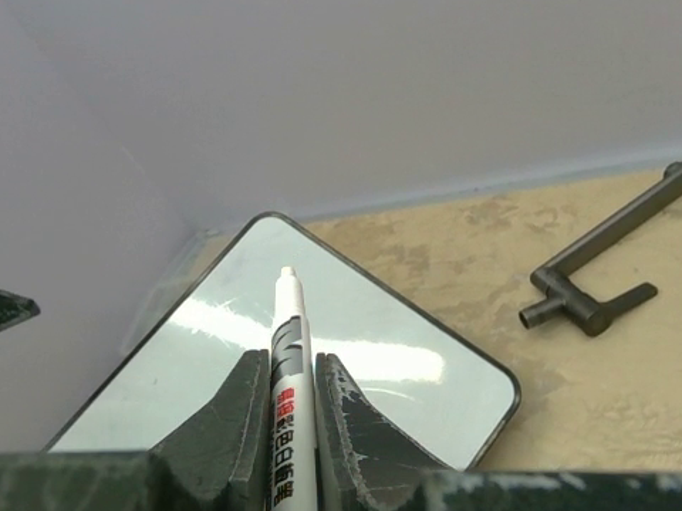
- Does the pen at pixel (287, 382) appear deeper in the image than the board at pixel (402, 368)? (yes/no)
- no
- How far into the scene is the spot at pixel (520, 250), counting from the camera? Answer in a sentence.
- Relative to the camera, the spot at pixel (520, 250) sits at a depth of 0.683 meters.
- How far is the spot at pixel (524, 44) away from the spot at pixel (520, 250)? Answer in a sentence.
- The estimated distance from the spot at pixel (520, 250) to the spot at pixel (524, 44) is 0.216 meters.
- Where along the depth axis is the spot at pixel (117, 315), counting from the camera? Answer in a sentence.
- The camera sees the spot at pixel (117, 315) at a depth of 0.956 meters.
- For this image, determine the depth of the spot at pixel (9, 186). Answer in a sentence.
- In camera coordinates, the spot at pixel (9, 186) has a depth of 0.831 meters.
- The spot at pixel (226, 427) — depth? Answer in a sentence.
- The distance between the lens and the spot at pixel (226, 427) is 0.090 meters.
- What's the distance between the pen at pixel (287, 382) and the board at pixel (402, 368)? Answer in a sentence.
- The straight-line distance between the pen at pixel (287, 382) and the board at pixel (402, 368) is 0.428 meters.
